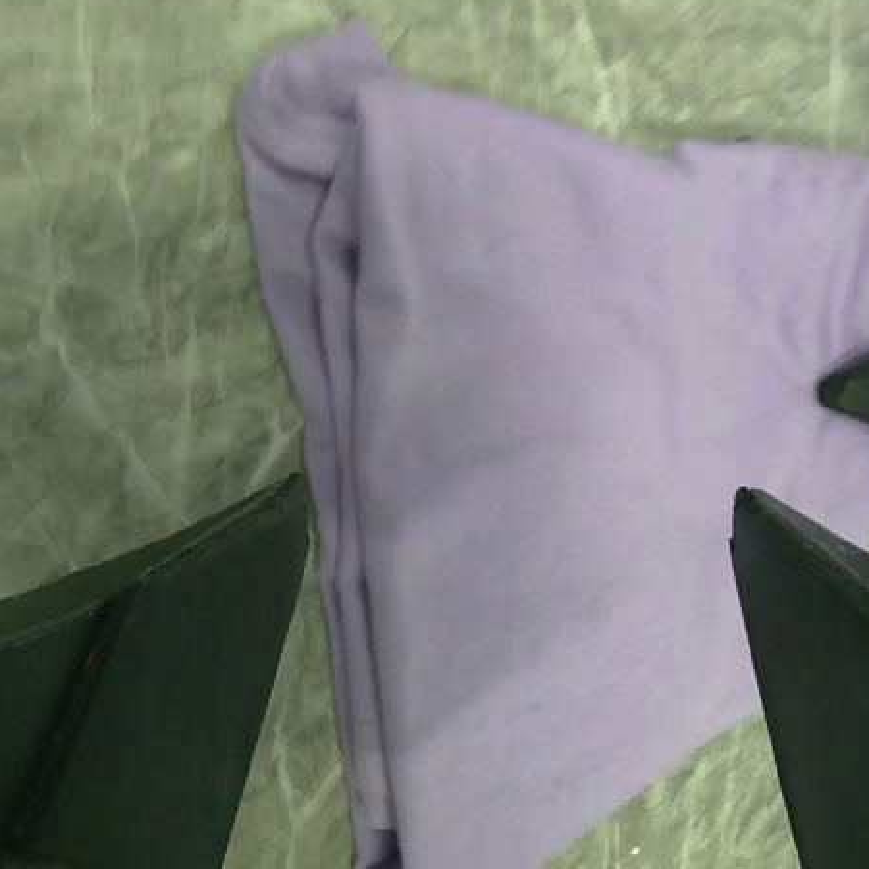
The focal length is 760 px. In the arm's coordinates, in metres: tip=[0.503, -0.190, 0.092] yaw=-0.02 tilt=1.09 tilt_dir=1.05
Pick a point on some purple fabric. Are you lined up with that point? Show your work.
Purple fabric: at (557, 338)
Where the gripper would land, going straight down: (372, 481)
Gap right in the picture ≈ 0.057 m
Gap up in the picture ≈ 0.040 m
Picture right, in the arm's axes = (cos(yaw), sin(yaw)) = (cos(-0.02), sin(-0.02)) = (1.000, -0.020)
Picture up, in the arm's axes = (-sin(yaw), cos(yaw)) = (0.020, 1.000)
Move = gap right × picture right + gap up × picture up = 0.057 × (1.000, -0.020) + 0.040 × (0.020, 1.000) = (0.058, 0.039) m
Target = tip + move = (0.503, -0.190) + (0.058, 0.039) = (0.561, -0.151) m
Distance to move = √(0.058² + 0.039²) = 0.070 m
Lined up (within 0.02 m)? 0.070 ≥ 0.02, so no
